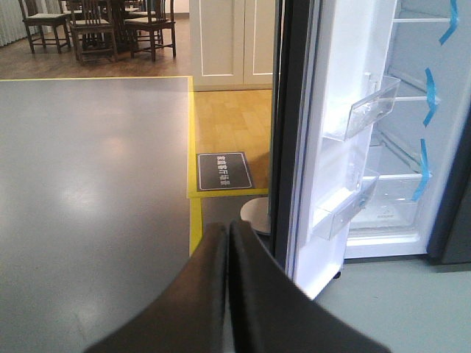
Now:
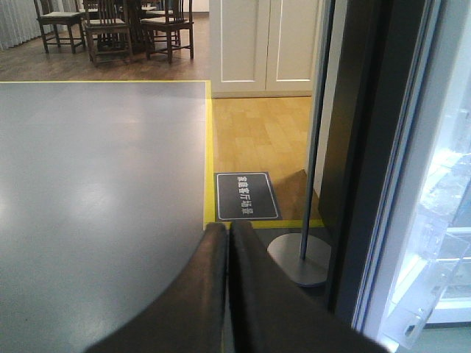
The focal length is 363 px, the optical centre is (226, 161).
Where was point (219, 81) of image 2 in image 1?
[200, 76]
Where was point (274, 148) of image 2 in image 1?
[249, 132]
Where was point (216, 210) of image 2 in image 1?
[198, 183]
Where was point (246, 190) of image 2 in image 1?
[224, 167]
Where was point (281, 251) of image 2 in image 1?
[252, 211]
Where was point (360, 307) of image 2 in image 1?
[294, 213]
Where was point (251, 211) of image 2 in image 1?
[228, 182]
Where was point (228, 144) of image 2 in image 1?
[208, 130]
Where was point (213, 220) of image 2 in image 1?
[194, 191]
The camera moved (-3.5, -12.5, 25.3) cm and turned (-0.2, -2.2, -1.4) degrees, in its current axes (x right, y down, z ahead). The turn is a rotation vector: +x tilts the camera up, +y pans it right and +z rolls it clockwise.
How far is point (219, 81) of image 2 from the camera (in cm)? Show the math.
In image 1: (200, 76)
Lens distortion: small
Without the rotation = (200, 76) rotated by (0.2, 2.2, 1.4) degrees = (216, 74)
Disparity in y = 74 − 81 = -7 px, too small to triangulate
Depth ≈ 331.2 cm
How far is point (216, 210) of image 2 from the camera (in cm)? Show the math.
In image 1: (198, 183)
Lens distortion: small
Without the rotation = (198, 183) rotated by (0.2, 2.2, 1.4) degrees = (211, 181)
Disparity in y = 181 − 210 = -29 px
Pixels from centre = 181 − 161 = 20 px
Depth = (focal length × move down − pixels from centre × move ahead) ÷ disparity = (363 × (-12.5) − 20 × 25.3) ÷ (-29) = (-4537.5 − 506) ÷ (-29) = -5043.5 ÷ (-29) = 173.9 cm
